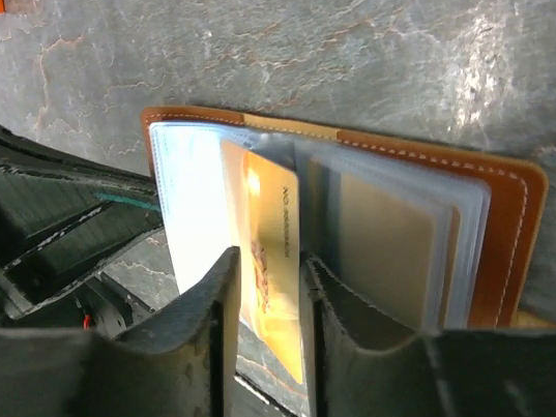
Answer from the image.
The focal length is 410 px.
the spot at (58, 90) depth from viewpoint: 0.28 m
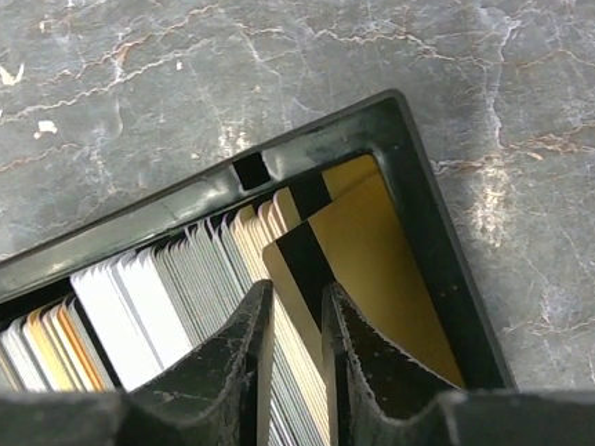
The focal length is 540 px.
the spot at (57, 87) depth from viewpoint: 0.21 m
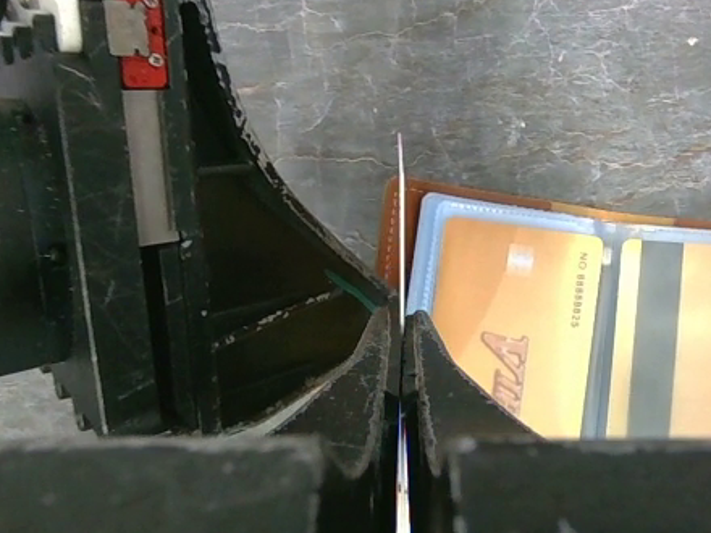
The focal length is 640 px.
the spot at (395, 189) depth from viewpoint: 0.24 m
